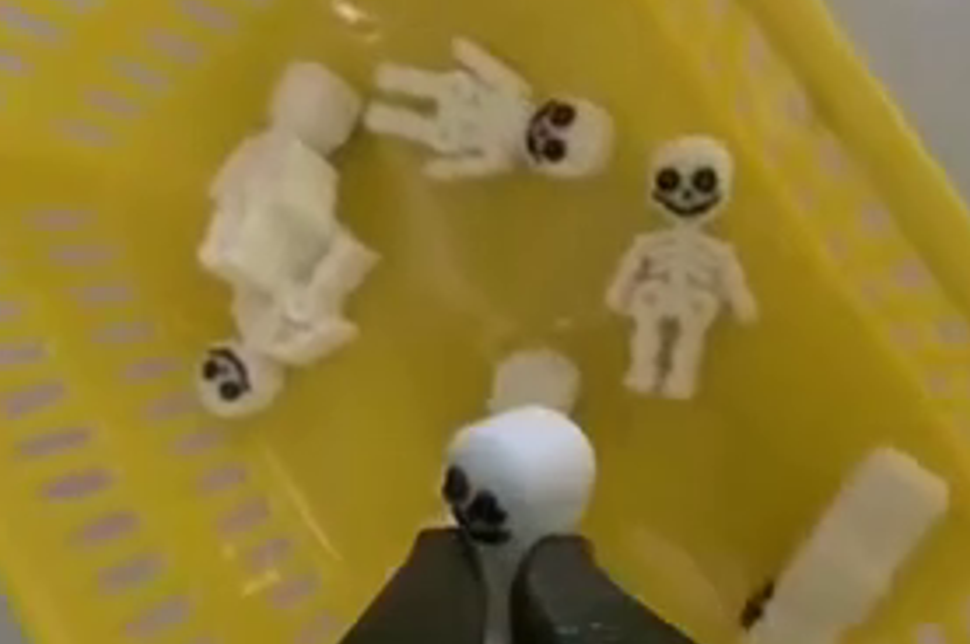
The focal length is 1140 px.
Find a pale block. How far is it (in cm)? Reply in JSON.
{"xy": [842, 544], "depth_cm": 14.5}
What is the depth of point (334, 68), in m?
0.167
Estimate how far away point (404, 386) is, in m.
0.172
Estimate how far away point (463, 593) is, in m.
0.091
